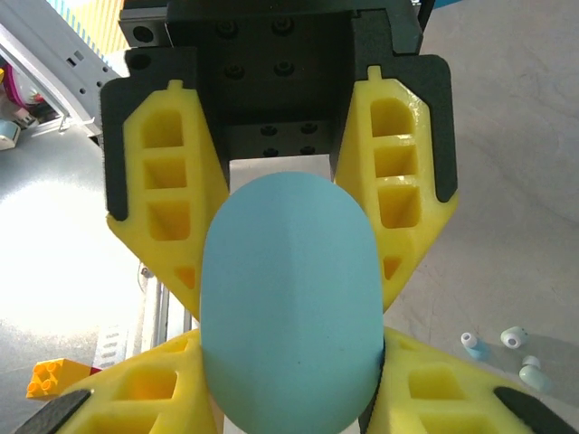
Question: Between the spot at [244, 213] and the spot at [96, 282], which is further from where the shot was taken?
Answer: the spot at [96, 282]

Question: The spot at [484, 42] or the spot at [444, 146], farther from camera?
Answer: the spot at [484, 42]

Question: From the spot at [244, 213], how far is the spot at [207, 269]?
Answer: 15 millimeters

